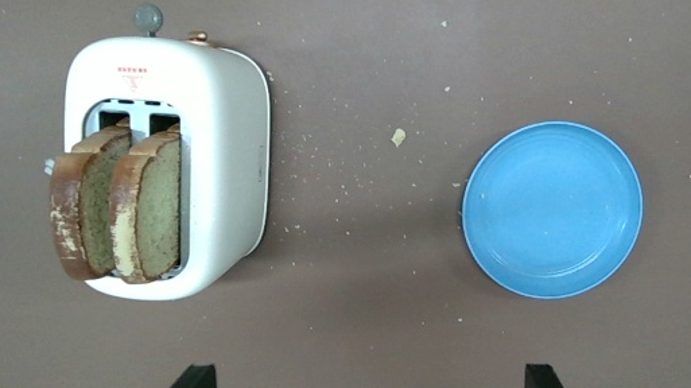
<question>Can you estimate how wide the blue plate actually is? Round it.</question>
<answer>The blue plate: about 20 centimetres.</answer>
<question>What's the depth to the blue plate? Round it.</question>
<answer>About 59 centimetres from the camera.</answer>
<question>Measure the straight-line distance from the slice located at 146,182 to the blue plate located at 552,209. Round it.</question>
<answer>Close to 41 centimetres.</answer>
